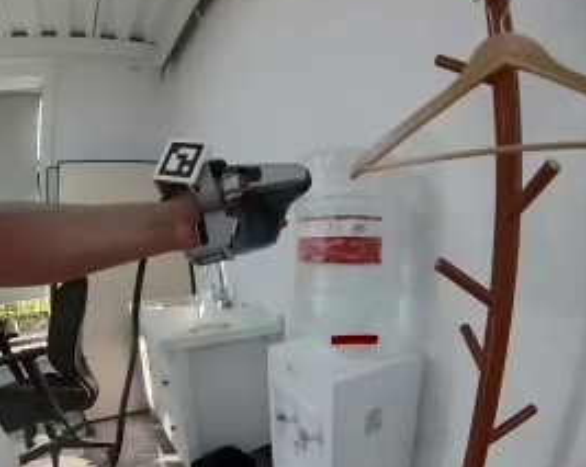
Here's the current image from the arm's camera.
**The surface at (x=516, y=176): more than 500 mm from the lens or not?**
nope

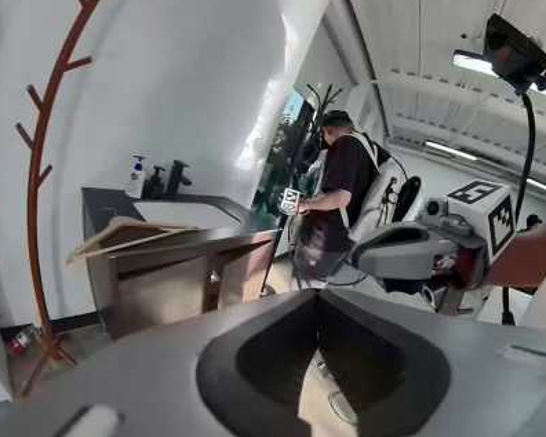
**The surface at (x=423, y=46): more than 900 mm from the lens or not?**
yep

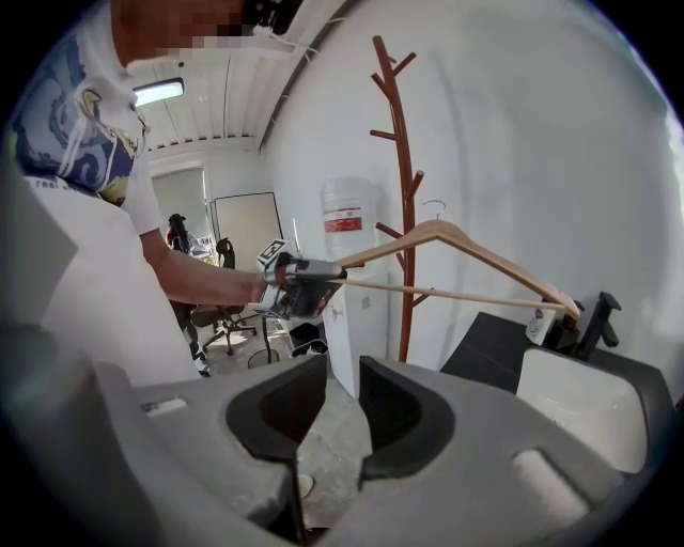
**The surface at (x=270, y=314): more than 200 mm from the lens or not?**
yep

